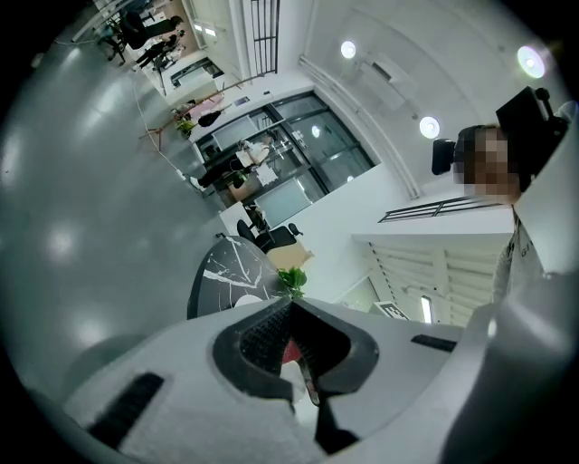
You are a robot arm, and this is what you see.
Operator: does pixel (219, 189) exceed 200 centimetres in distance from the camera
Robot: yes
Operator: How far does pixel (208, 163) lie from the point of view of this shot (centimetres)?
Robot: Roughly 341.1 centimetres.
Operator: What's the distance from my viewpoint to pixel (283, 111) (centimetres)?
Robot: That's 366.4 centimetres.
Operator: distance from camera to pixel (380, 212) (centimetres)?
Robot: Somewhere near 339.5 centimetres.
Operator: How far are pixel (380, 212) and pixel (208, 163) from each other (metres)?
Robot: 5.107 metres or so.
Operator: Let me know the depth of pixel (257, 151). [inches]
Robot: 86.5 inches.
